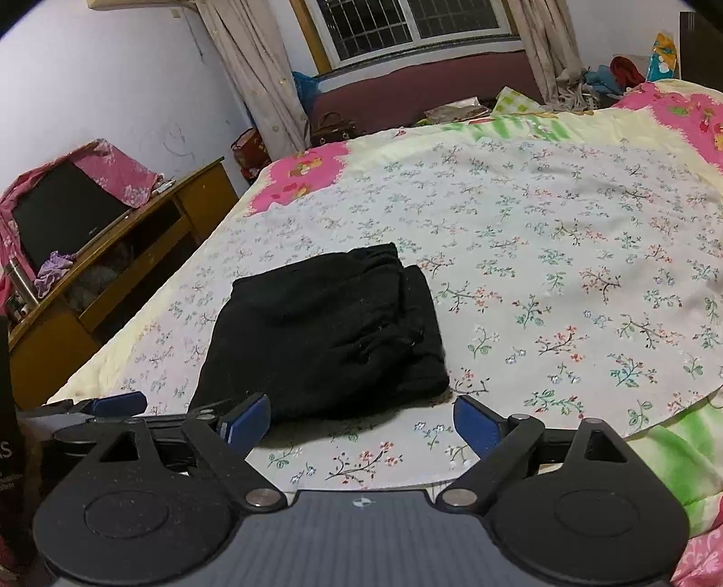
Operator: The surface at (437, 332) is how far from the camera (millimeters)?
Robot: The depth is 313 mm.
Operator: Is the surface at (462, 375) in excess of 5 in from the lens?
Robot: yes
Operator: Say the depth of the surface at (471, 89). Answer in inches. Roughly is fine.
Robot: About 69 in.
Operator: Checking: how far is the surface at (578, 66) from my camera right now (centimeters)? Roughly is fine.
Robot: Roughly 136 cm from the viewpoint.
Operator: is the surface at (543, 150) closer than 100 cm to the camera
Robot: yes
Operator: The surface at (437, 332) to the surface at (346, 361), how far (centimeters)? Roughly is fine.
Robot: Approximately 10 cm.
